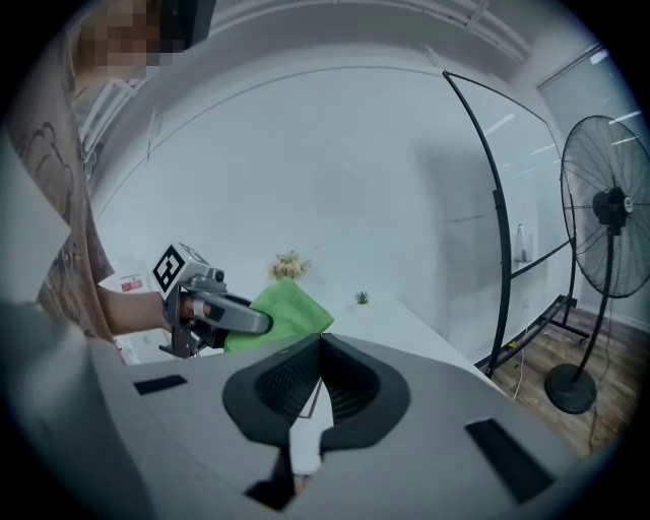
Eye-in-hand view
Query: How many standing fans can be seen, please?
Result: Just one.
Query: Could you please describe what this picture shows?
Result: A wide-angle view from a gripper's camera shows a person at the left using another hand-held gripper with a green cloth over a white table, with a glass or white board on a black frame and a standing fan at the right.
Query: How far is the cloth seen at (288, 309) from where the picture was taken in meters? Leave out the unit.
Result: 0.188
